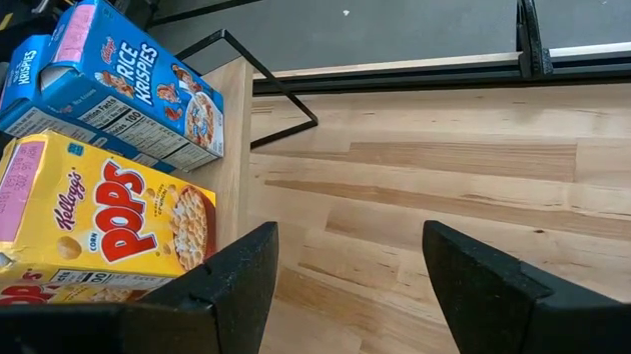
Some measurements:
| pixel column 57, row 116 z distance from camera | 20.9 cm |
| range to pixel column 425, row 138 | 35.9 cm |
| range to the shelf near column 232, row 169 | 27.7 cm |
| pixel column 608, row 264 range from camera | 24.6 cm |
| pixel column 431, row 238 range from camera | 9.9 cm |
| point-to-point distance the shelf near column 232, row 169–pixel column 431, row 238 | 20.9 cm |
